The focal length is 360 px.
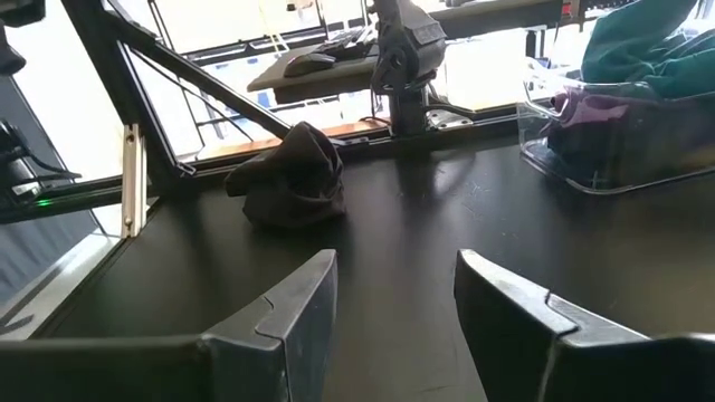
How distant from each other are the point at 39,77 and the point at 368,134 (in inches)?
92.99

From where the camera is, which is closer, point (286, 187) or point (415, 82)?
point (286, 187)

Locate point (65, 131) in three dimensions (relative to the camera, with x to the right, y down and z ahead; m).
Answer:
(-1.734, -0.405, 2.087)

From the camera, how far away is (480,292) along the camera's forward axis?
85mm

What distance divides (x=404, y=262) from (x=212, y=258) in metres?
0.193

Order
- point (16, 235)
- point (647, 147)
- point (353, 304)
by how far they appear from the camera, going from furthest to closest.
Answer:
point (16, 235)
point (647, 147)
point (353, 304)

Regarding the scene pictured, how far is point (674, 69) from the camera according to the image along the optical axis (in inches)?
12.29

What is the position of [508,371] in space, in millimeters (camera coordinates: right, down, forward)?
(30, 35, 73)

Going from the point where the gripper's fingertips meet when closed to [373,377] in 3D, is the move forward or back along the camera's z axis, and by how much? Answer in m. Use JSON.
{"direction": "forward", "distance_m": 0.109}

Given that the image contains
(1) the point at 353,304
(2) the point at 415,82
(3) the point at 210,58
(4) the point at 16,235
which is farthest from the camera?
(3) the point at 210,58

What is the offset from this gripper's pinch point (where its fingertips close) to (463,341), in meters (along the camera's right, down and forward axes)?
(0.053, 0.071, 0.120)

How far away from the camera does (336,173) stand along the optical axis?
0.376 m

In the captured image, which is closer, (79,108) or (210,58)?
(79,108)

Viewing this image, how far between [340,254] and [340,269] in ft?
0.071

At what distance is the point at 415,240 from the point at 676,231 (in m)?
0.205

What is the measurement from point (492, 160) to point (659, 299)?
245 millimetres

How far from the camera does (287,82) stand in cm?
82.0

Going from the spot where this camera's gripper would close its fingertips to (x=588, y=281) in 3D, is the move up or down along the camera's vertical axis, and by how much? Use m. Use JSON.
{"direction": "down", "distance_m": 0.039}

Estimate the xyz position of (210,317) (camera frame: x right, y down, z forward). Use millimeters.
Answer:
(-121, 93, 286)

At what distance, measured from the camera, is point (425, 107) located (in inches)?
19.44

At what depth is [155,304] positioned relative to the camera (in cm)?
31.3

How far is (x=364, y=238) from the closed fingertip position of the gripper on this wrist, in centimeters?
23.7

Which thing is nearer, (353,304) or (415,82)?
(353,304)

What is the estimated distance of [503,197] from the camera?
368 mm

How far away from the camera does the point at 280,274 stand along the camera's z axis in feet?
1.052

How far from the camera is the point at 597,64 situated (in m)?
0.337

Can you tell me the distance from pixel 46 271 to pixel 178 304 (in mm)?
2208
